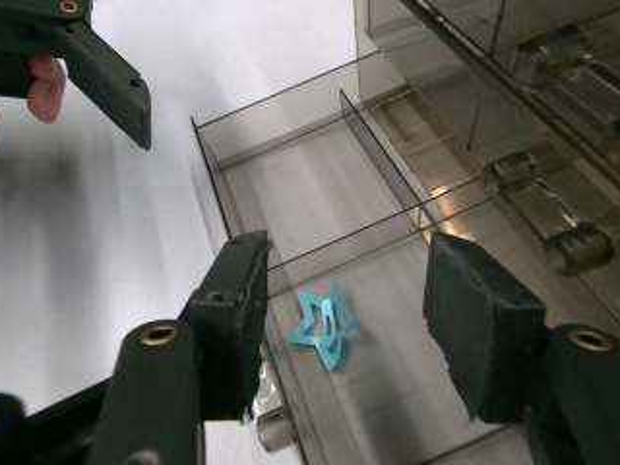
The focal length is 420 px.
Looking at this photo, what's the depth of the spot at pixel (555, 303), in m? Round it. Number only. 0.14
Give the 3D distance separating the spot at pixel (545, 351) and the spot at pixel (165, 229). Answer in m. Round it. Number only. 0.16
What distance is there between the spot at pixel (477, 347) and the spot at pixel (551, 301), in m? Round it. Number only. 0.08
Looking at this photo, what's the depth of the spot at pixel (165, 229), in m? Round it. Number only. 0.19
